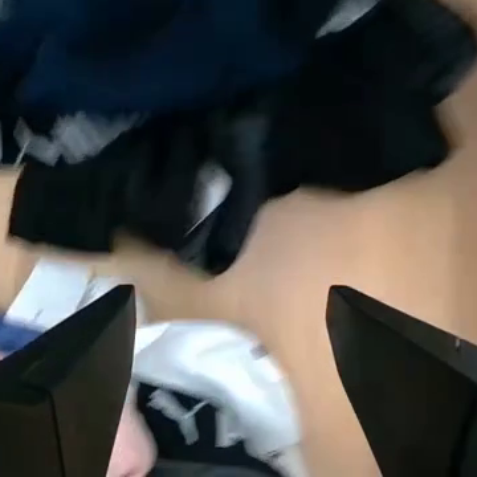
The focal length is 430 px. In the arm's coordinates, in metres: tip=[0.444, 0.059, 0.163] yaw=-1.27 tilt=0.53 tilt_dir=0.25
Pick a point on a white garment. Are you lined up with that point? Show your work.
White garment: pixel (207, 365)
Where the gripper would land: (200, 311)
Offset right in the image ≈ 0.004 m
Offset up in the image ≈ -0.032 m
Image right, in the arm's axes = (cos(yaw), sin(yaw)) = (cos(-1.27), sin(-1.27)) = (0.296, -0.955)
Image up, in the arm's axes = (-sin(yaw), cos(yaw)) = (0.955, 0.296)
Move = offset right × image right + offset up × image up = 0.004 × (0.296, -0.955) + (-0.032) × (0.955, 0.296) = (-0.029, -0.013) m
New position = tip + move = (0.444, 0.059) + (-0.029, -0.013) = (0.415, 0.046) m
Distance to move = √((-0.029)² + (-0.013)²) = 0.032 m
Lined up (within 0.02 m)? 0.032 ≥ 0.02, so no
